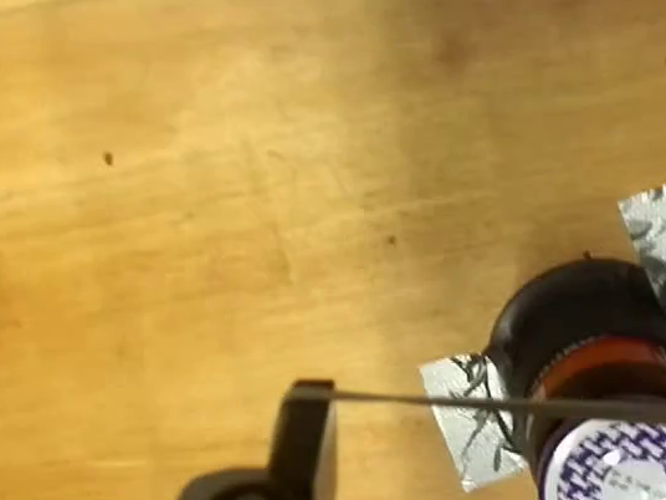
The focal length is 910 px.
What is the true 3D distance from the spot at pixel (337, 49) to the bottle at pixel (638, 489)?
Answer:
Roughly 234 millimetres.
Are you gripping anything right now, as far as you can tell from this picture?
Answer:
I can't tell for sure, because the lower right of the picture is cut off and I can't see whether my gripper has closed on anything.
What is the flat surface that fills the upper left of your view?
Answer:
It's a wooden surface, like a tabletop, with a light golden-brown grain.
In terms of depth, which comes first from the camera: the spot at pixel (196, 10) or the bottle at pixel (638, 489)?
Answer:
That would be the bottle at pixel (638, 489).
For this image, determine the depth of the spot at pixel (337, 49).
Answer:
The camera is 422 millimetres from the spot at pixel (337, 49).
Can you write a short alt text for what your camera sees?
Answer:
A robot's wrist view of a wooden surface, with a dark round object and pieces of patterned silvery tape toward the lower right.
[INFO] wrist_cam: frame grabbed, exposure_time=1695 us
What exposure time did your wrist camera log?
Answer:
The logged exposure time was 1695 us.
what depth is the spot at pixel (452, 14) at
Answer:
Depth: 409 millimetres.
